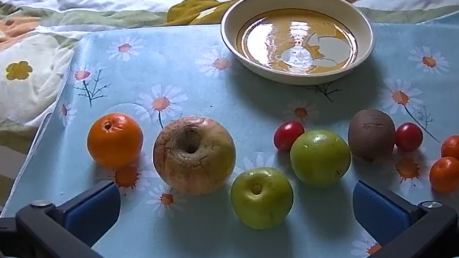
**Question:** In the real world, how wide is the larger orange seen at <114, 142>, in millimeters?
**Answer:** 57 mm.

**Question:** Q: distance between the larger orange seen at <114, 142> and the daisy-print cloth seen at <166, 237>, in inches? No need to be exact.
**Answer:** 4 in.

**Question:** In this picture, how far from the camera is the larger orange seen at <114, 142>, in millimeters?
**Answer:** 341 mm.

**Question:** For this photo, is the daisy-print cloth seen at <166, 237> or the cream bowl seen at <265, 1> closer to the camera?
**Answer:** The daisy-print cloth.

